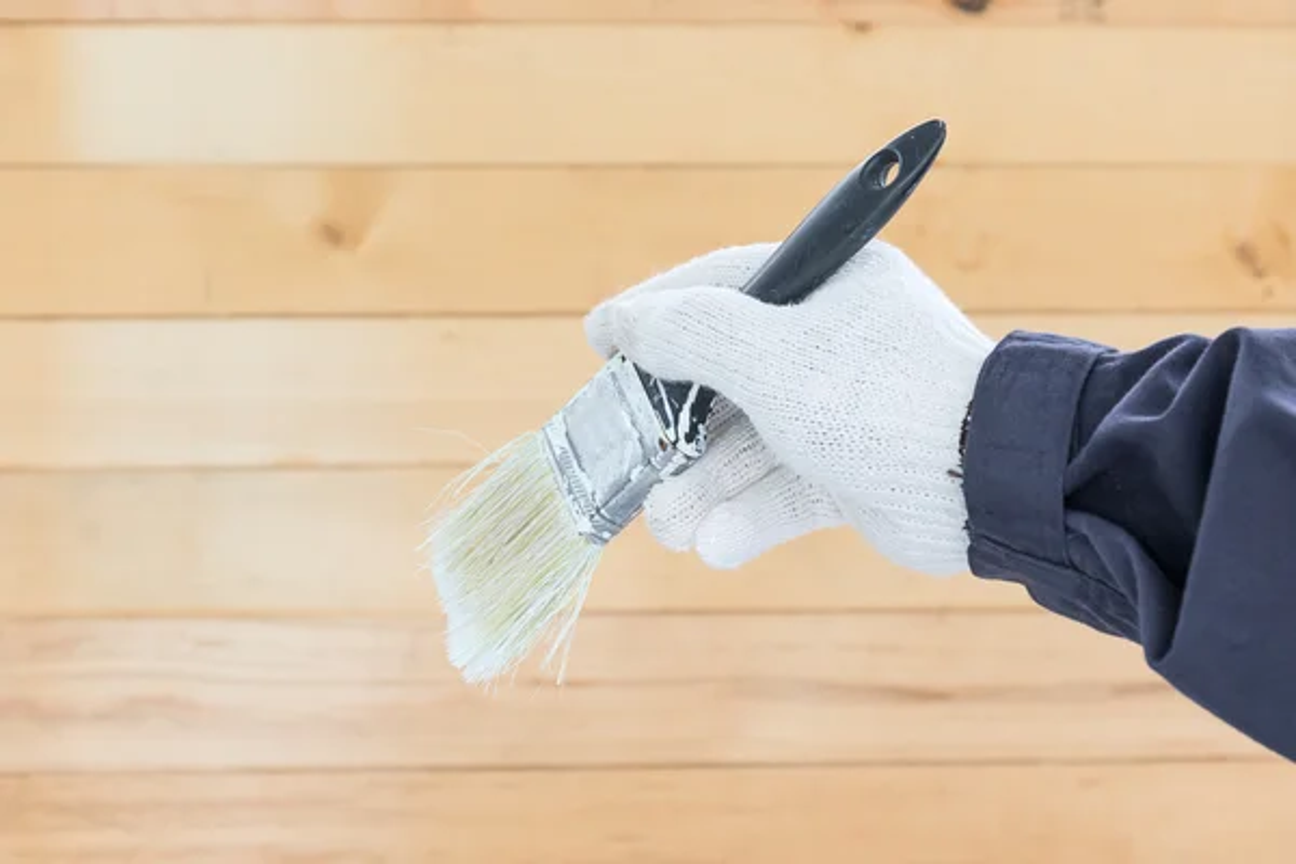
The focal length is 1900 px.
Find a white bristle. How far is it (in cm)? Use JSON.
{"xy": [510, 564], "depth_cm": 59.1}
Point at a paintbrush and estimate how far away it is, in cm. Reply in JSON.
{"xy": [616, 452], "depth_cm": 56.1}
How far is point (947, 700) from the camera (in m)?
0.73
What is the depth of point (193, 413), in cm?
73.8
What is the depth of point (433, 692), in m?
0.72
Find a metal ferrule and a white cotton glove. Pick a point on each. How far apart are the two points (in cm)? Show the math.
Metal ferrule: pixel (614, 450), depth ≈ 56.2 cm
White cotton glove: pixel (811, 405), depth ≈ 55.0 cm
Offset in the image plane ≈ 5.8 cm
Depth offset = 56.2 - 55.0 = 1.2 cm
Distance = √(offset in the image plane² + depth offset²) = √(5.8² + 1.2²) = 5.9 cm
